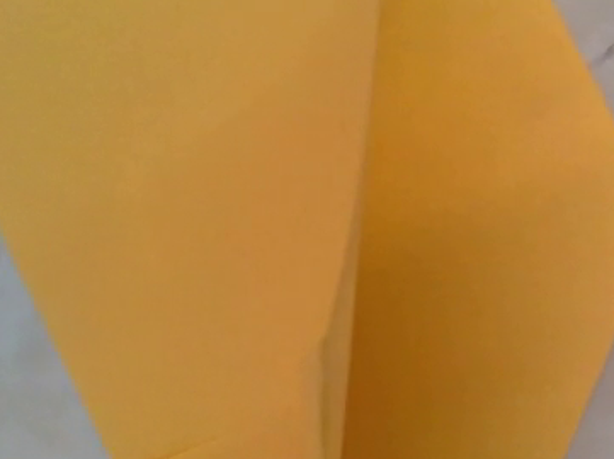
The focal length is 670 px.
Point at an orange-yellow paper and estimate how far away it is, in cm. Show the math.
Location: (147, 41)
Endpoints: (36, 299), (566, 41)
Size in pixels = sqrt((566 - 36)**2 + (299 - 41)**2) = 589 px
True size ~ 9.7 cm
Depth = focal length * true size / size in pixels = 670 * 9.7 / 589 = 11.0 cm
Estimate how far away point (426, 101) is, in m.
0.101
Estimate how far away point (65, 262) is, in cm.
11.7
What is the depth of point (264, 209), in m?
0.109
